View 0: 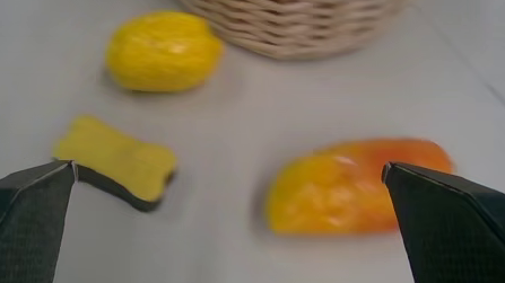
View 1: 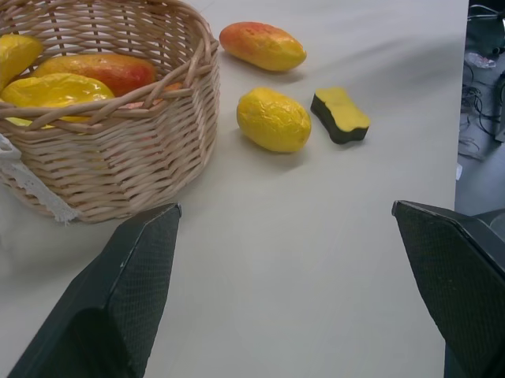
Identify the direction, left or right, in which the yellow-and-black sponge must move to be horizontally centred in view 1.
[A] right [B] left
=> B
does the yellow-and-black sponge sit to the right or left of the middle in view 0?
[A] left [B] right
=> A
